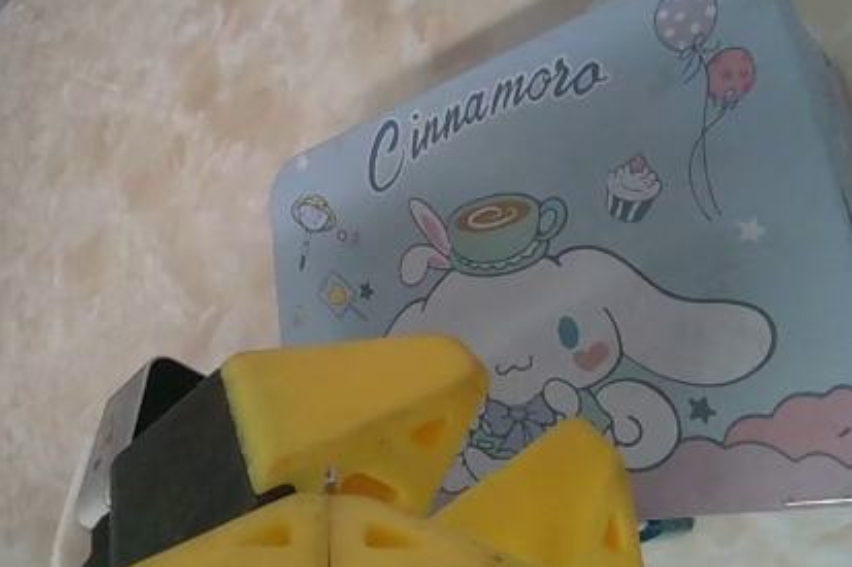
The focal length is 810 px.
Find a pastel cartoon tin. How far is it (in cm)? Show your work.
Pixel: (632, 207)
Endpoints: (510, 53), (664, 516)
Size in pixels = sqrt((664 - 510)**2 + (516 - 53)**2) = 488 px
Real size ~ 12.7 cm
Depth = focal length * real size / size in pixels = 810 * 12.7 / 488 = 21.1 cm
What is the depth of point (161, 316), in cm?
46.5
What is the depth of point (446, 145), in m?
0.243
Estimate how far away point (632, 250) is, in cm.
19.8
